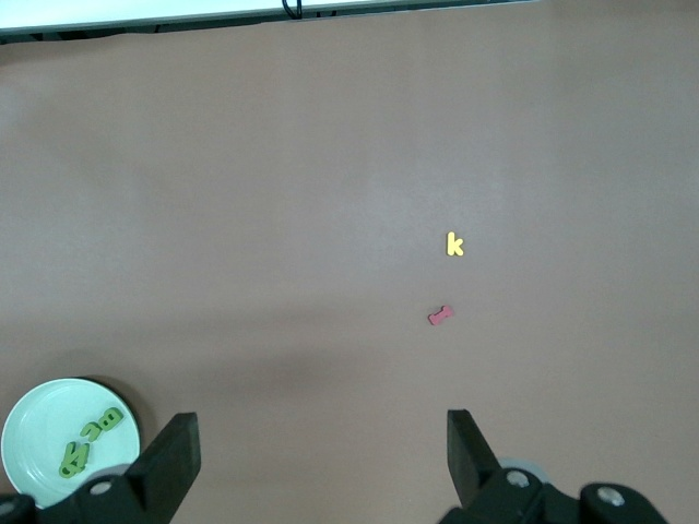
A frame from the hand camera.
Q1. Estimate the camera's range to the surface at column 413, row 421.
A1. 24.5 inches.

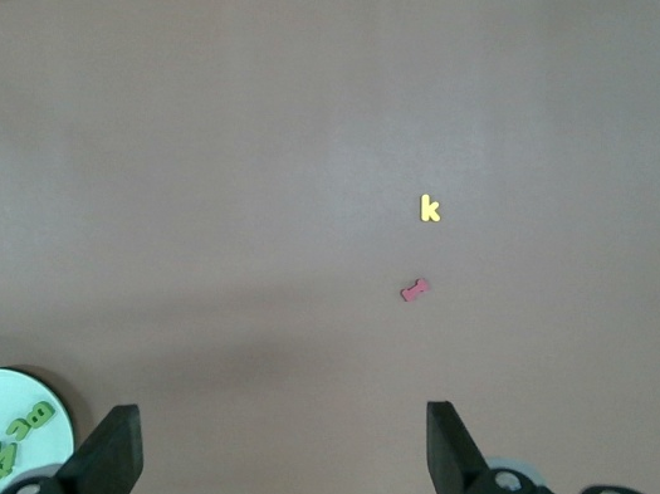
Q2. Estimate the camera's range to the surface at column 429, row 229.
A2. 24.5 inches.

